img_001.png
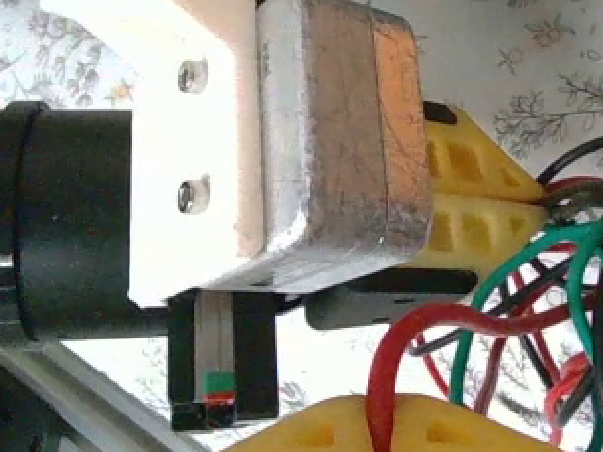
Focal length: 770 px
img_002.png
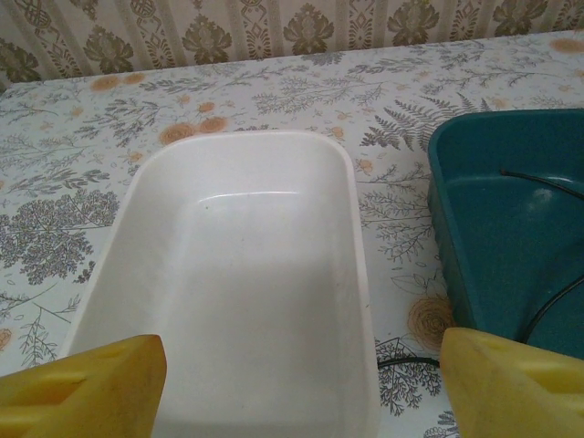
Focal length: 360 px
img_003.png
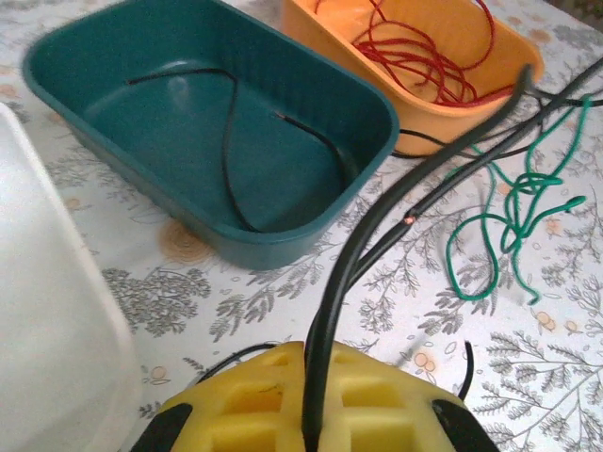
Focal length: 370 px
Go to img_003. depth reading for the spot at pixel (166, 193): 196 millimetres
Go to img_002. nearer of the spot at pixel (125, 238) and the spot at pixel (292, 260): The spot at pixel (125, 238)
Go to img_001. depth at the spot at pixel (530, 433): 273 millimetres
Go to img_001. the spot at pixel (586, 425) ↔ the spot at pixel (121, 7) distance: 210 millimetres
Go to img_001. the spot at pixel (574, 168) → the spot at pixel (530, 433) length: 94 millimetres
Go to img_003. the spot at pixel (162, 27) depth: 312 millimetres
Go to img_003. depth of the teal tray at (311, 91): 297 millimetres
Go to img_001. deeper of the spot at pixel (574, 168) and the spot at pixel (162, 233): The spot at pixel (574, 168)
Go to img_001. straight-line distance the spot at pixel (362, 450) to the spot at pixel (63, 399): 411 millimetres
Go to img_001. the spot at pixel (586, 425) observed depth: 254 millimetres
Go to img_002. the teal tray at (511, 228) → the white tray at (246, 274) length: 213 millimetres
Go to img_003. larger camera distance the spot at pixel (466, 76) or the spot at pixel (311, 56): The spot at pixel (466, 76)
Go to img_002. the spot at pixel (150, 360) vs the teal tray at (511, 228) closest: The spot at pixel (150, 360)
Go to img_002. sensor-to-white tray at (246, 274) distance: 277 millimetres
